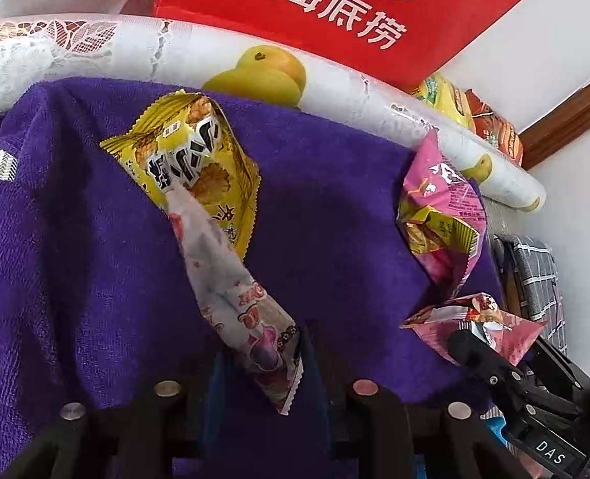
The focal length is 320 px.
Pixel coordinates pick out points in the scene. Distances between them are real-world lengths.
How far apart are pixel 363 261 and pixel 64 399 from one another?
7.25 inches

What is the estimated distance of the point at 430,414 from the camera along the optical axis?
0.222ft

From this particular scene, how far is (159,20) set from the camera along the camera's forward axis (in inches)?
4.57

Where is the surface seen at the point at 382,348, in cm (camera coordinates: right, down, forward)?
(5.7, 6.8, 18.8)

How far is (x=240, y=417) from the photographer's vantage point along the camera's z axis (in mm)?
128

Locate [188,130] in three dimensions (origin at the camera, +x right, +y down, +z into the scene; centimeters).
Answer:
(-3.9, -4.0, 10.6)

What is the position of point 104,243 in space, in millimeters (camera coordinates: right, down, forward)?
(-85, 2, 124)

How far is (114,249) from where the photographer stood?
0.13 metres

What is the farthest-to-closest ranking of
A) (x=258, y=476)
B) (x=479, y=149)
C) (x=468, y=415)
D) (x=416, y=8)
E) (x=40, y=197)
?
(x=479, y=149) → (x=416, y=8) → (x=258, y=476) → (x=40, y=197) → (x=468, y=415)

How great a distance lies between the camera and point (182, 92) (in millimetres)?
96

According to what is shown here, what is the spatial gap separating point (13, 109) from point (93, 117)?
5.1cm

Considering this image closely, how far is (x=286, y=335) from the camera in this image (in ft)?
0.35

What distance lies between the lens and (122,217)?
0.13m

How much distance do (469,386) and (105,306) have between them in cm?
25.5

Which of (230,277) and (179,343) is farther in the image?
(179,343)

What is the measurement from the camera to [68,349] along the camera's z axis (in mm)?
97

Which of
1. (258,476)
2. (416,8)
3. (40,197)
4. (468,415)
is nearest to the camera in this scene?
(468,415)

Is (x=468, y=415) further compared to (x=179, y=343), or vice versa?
(x=179, y=343)

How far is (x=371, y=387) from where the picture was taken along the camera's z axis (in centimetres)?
7.4

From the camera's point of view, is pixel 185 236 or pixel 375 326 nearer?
pixel 185 236

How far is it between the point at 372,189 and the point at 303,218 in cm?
6.8

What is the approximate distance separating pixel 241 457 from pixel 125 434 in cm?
9.2

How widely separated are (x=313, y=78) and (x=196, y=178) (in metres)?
0.09
